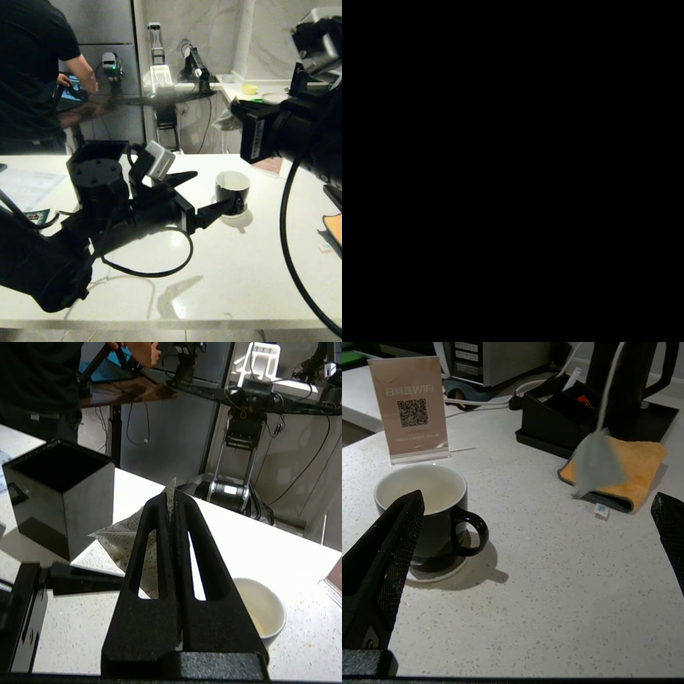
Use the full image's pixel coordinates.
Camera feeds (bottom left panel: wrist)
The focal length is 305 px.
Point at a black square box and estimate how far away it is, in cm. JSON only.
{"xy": [59, 493], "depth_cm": 44.6}
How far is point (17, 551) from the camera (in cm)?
56.2
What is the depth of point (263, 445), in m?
1.464
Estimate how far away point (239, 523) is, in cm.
65.5
